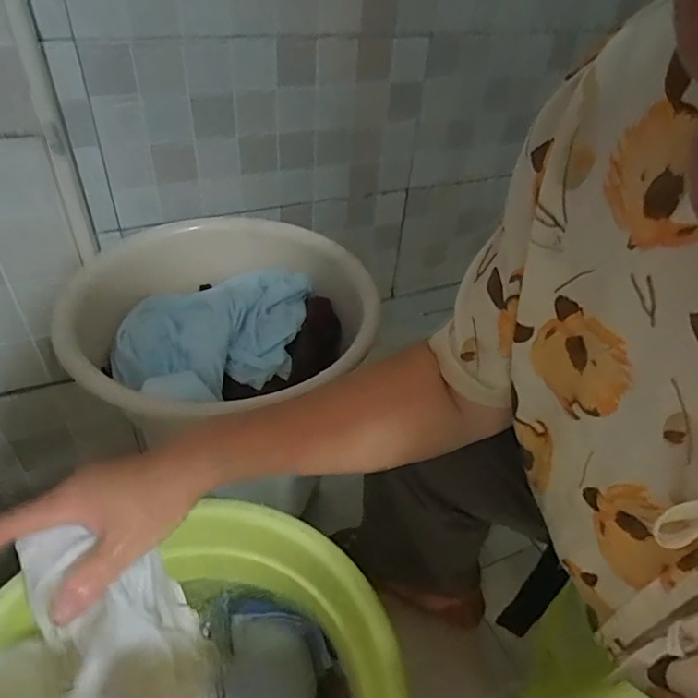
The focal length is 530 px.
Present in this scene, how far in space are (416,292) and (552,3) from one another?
2.155 ft

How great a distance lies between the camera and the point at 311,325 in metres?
0.576

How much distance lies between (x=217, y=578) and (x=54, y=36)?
74.5 cm

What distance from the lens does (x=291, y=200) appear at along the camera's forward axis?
3.415 feet

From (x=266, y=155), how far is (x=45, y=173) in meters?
0.481

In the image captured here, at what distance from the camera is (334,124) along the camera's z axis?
3.208 feet

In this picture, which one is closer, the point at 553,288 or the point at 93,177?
the point at 553,288

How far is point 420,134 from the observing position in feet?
3.585

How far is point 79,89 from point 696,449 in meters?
0.921

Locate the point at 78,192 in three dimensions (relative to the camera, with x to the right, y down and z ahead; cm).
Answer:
(-27.7, -16.1, 54.1)

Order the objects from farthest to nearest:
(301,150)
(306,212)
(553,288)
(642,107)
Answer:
(306,212), (301,150), (553,288), (642,107)

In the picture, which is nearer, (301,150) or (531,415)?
(531,415)

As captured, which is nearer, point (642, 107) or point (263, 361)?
point (642, 107)

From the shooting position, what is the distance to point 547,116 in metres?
0.286

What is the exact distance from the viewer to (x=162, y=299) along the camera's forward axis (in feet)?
1.987

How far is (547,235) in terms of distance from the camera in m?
0.282

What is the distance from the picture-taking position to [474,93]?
43.54 inches

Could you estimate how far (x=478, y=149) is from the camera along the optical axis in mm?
1186

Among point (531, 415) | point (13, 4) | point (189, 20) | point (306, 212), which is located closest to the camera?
point (531, 415)

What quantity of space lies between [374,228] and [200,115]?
43.6cm

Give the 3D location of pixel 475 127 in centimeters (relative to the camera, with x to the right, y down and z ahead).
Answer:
(27.6, -48.4, 115.2)

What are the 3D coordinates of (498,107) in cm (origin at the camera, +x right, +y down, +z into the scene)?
(32.6, -52.8, 115.3)
